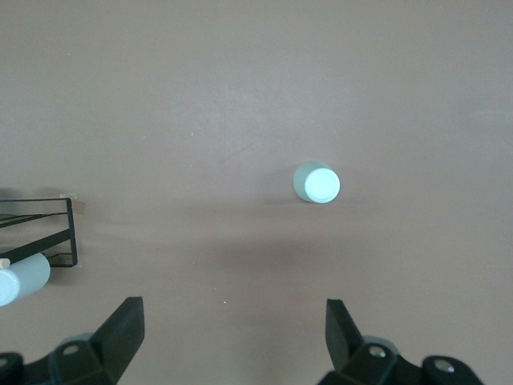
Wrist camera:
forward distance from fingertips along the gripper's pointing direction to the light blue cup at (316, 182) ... 0.33 m
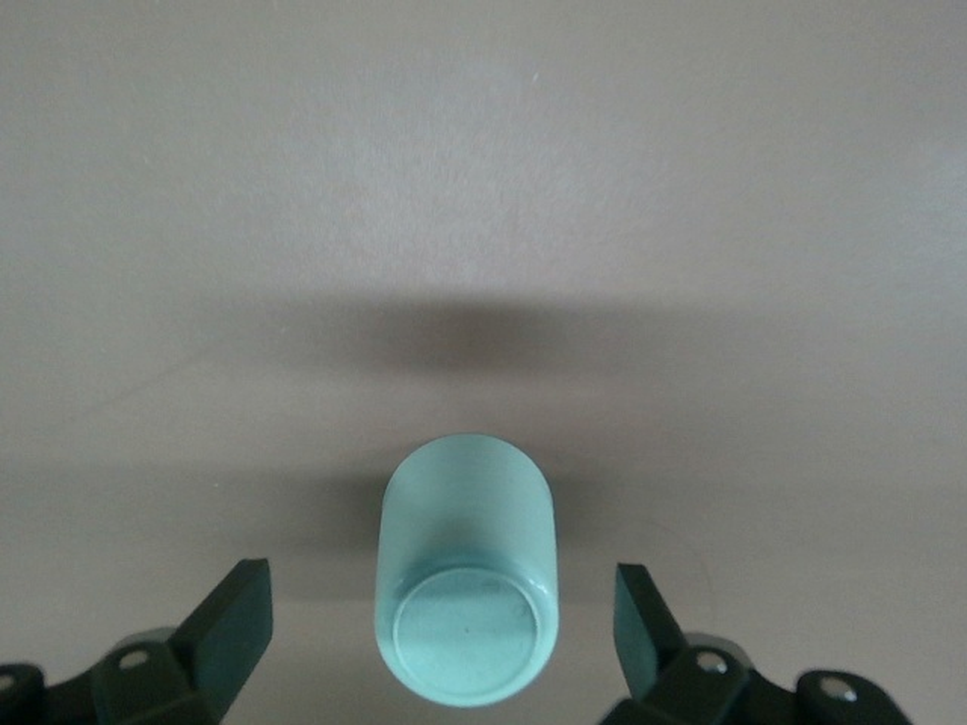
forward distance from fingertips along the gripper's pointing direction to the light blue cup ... 0.01 m
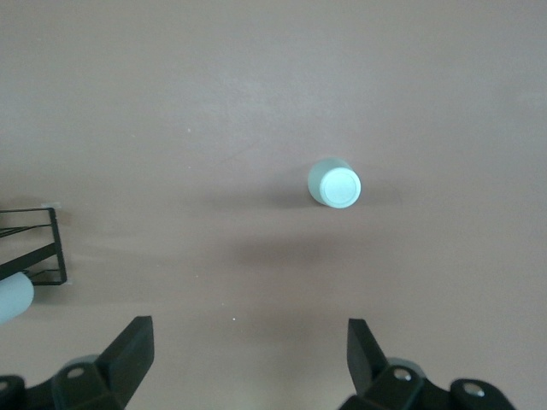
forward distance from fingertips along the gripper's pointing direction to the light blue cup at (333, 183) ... 0.29 m
